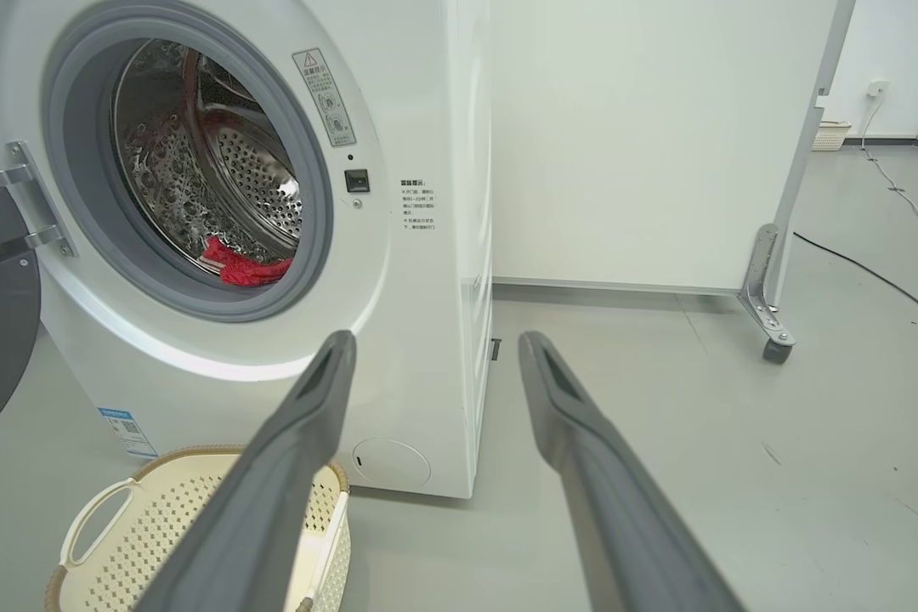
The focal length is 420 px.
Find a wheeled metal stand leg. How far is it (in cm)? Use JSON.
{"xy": [750, 296], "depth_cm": 87.7}
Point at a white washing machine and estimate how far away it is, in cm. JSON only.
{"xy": [297, 99], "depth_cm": 34.6}
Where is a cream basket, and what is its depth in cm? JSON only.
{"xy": [98, 580], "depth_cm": 42.1}
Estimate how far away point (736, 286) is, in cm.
88.8
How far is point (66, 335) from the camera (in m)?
0.536
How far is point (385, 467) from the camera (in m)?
0.547
